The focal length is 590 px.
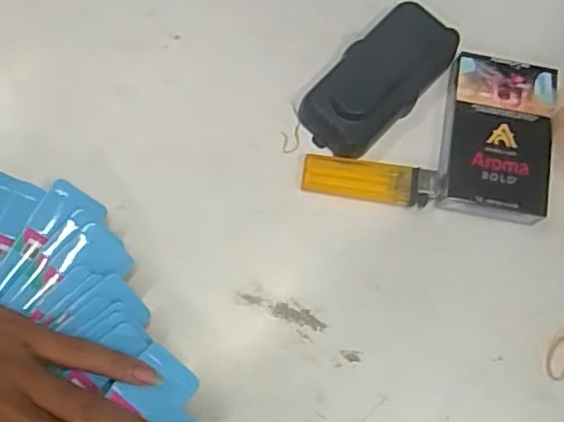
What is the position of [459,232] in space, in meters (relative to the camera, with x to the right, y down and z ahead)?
(0.107, 0.014, 0.364)

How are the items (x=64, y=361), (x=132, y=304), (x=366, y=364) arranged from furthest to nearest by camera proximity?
(x=366, y=364)
(x=132, y=304)
(x=64, y=361)

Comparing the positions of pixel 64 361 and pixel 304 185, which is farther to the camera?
pixel 304 185

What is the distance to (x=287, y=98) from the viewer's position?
1.245ft

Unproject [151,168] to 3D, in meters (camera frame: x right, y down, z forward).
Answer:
(-0.081, -0.026, 0.362)

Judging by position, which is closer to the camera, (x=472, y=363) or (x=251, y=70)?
(x=472, y=363)

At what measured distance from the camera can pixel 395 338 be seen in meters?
0.34

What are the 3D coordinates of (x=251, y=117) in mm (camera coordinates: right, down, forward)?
(-20, -59, 378)

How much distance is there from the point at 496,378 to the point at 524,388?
0.056 ft

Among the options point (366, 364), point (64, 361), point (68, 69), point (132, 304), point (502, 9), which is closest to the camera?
point (64, 361)

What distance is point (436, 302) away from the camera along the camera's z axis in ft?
1.15

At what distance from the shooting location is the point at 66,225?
1.027 ft

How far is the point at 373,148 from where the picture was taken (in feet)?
1.25

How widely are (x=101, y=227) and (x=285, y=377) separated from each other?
135 mm

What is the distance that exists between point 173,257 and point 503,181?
0.659ft

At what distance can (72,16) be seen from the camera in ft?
1.26

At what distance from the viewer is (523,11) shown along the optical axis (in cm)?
41.6

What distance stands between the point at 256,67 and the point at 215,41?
3.2 cm

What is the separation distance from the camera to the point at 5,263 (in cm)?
30.4

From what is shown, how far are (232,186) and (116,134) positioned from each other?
0.08 meters

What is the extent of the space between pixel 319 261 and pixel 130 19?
0.650 ft

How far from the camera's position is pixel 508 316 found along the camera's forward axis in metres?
0.35

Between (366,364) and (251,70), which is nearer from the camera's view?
(366,364)
